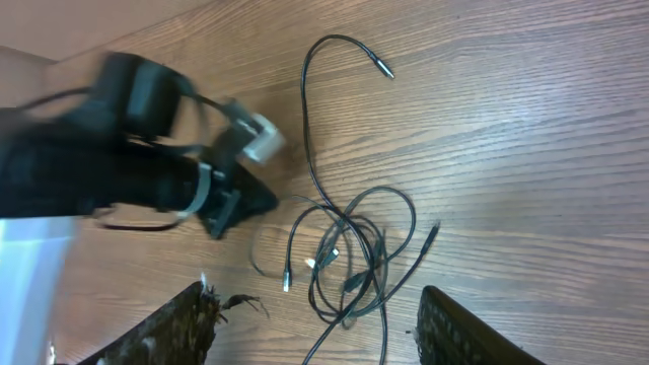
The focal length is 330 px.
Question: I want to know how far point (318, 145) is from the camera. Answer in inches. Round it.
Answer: 18 inches

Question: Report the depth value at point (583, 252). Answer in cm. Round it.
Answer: 33 centimetres

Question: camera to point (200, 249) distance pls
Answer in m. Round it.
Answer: 0.57 metres

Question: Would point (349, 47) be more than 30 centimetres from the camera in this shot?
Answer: Yes

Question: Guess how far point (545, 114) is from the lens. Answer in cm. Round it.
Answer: 34 centimetres

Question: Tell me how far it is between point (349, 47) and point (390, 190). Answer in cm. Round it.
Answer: 20 centimetres

